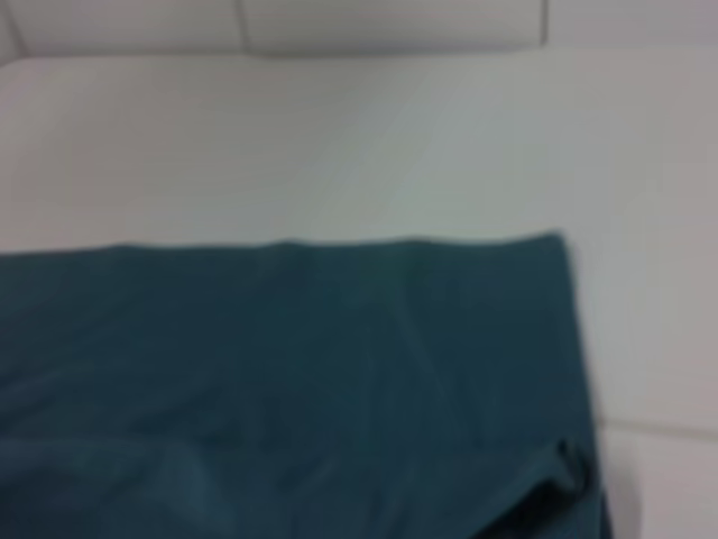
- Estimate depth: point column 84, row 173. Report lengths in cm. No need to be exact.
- Approximately 69 centimeters
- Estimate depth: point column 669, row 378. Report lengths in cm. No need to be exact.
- Approximately 37 centimeters
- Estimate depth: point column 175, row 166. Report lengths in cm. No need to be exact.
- Approximately 66 centimeters
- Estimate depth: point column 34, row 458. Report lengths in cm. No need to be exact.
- Approximately 39 centimeters
